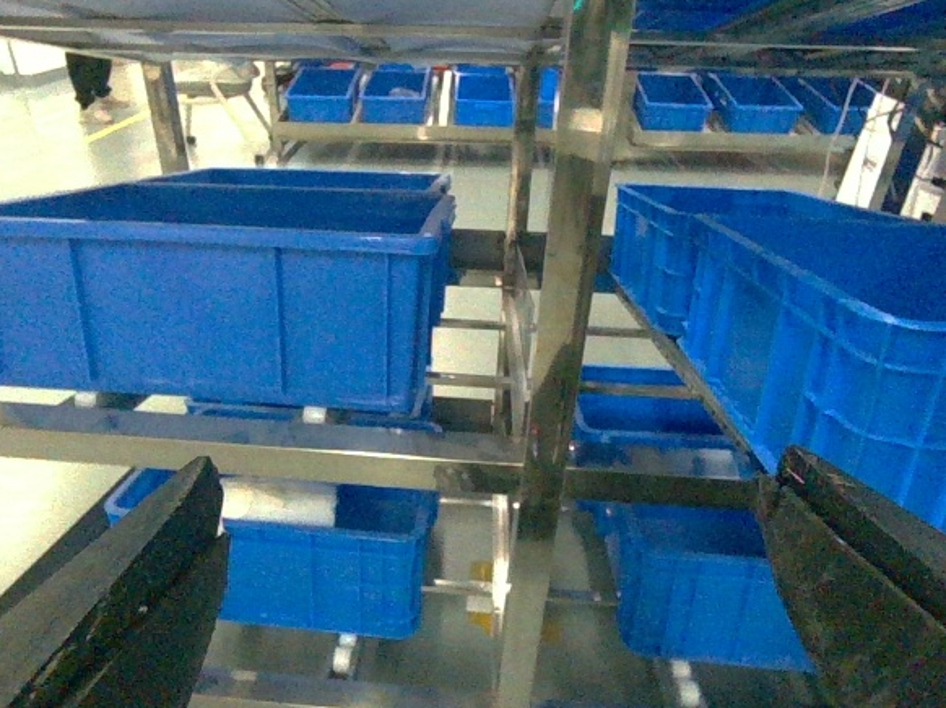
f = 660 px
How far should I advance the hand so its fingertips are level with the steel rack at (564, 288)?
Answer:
14.1 inches
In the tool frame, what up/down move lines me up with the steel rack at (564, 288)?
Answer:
down: 5.8 inches
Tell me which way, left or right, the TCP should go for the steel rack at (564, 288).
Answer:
right
